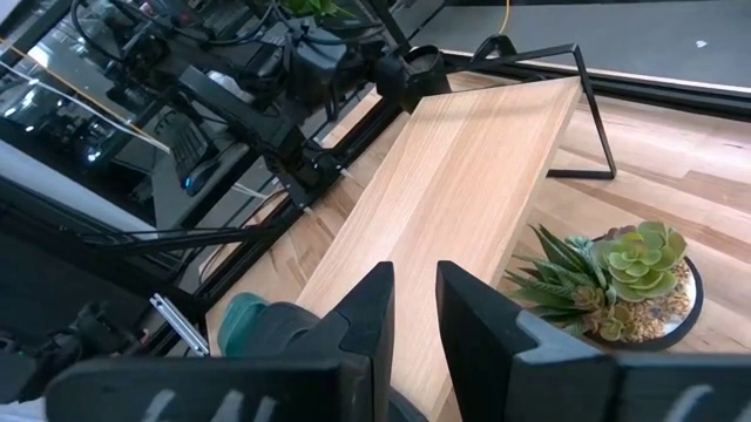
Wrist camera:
approach-axis distance from the jaw tips to the plank at (439, 210) ... 23.9 centimeters.
the succulent at (640, 251) lateral offset from jaws ... Right: 19.4 centimeters.
side offset from the jaws to the plank at (439, 210) ... Right: 4.2 centimeters.
depth to the succulent at (640, 251) ... 30.1 centimeters.
